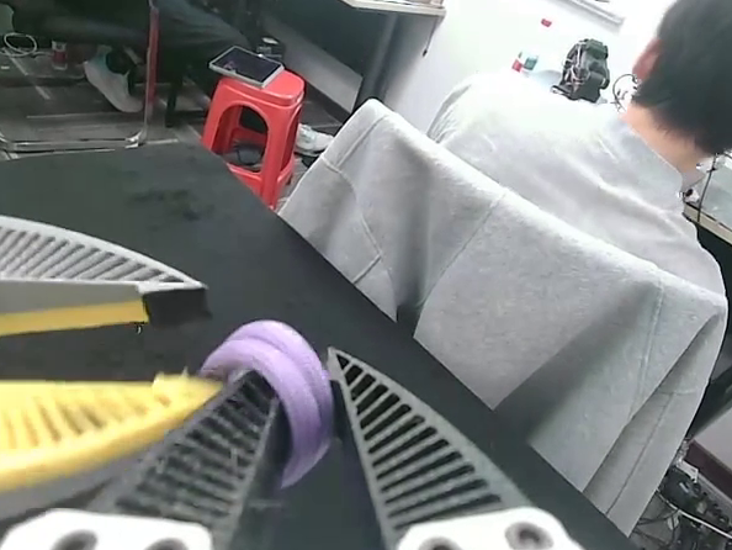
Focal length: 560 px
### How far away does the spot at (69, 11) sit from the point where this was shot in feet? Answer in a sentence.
Along the camera's viewing axis, the spot at (69, 11) is 5.7 feet out.

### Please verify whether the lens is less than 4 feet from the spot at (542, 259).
Yes.

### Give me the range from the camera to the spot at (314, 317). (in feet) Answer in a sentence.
The spot at (314, 317) is at a depth of 2.0 feet.

